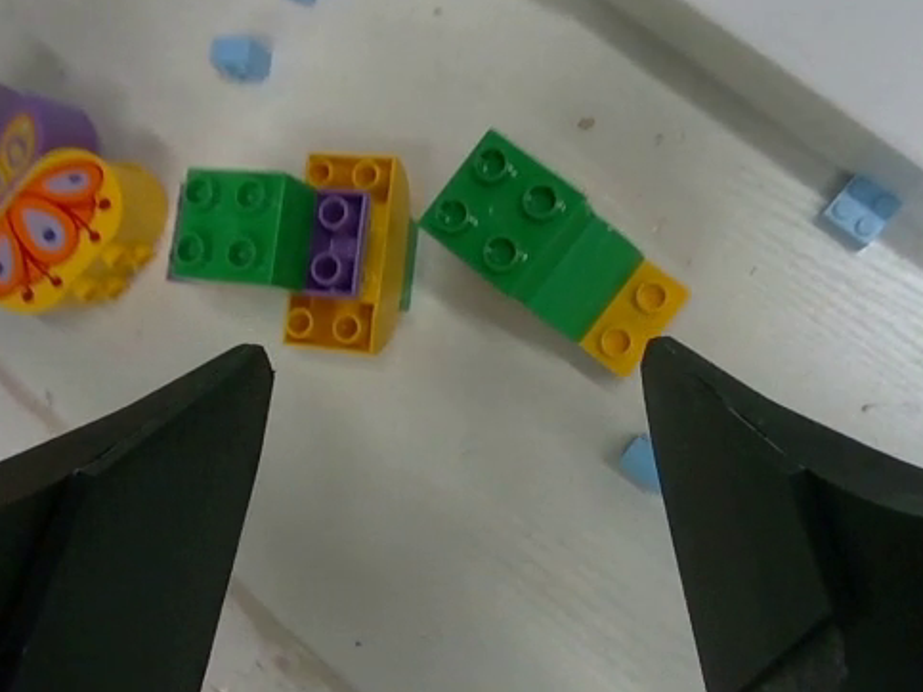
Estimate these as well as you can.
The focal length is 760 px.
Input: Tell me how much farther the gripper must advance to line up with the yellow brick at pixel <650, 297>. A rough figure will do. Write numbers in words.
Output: Forty-seven millimetres
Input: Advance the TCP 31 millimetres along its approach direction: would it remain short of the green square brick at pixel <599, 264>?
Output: Yep
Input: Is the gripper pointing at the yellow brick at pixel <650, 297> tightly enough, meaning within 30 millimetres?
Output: Nope
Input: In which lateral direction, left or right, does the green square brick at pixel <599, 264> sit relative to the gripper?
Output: Right
